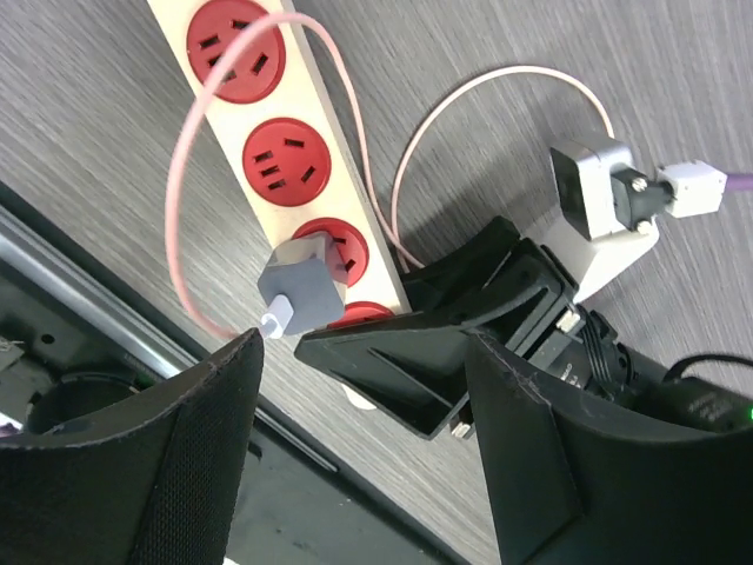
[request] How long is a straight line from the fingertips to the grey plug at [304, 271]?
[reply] about 1.6 inches
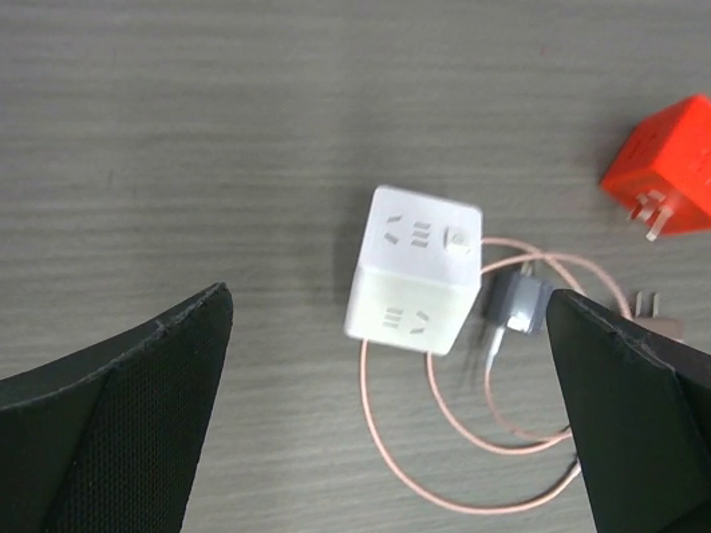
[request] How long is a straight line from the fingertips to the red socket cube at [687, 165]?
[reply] about 9.4 inches
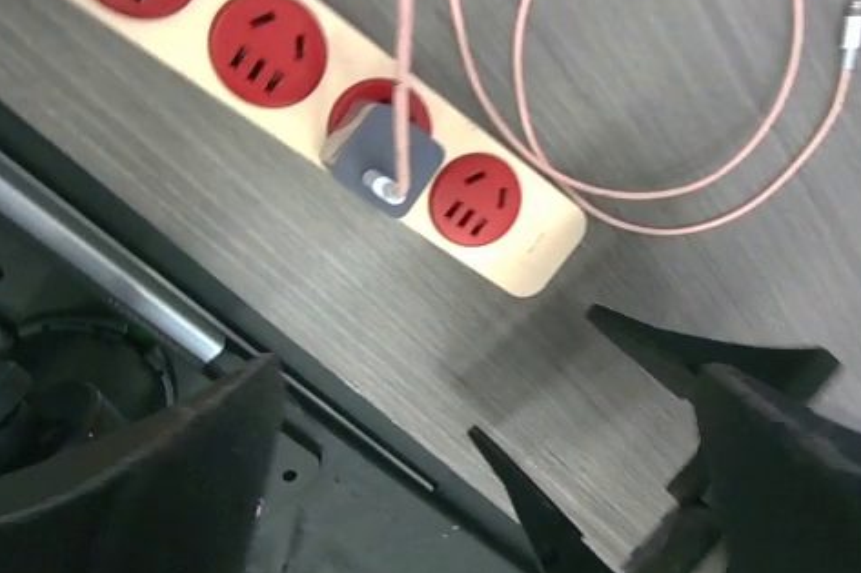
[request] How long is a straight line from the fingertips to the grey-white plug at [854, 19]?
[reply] about 11.0 inches
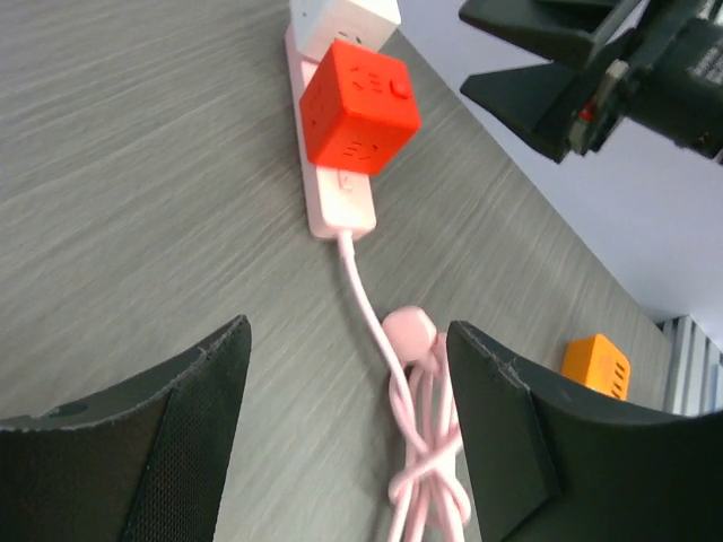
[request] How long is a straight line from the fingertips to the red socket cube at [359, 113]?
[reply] about 6.6 inches
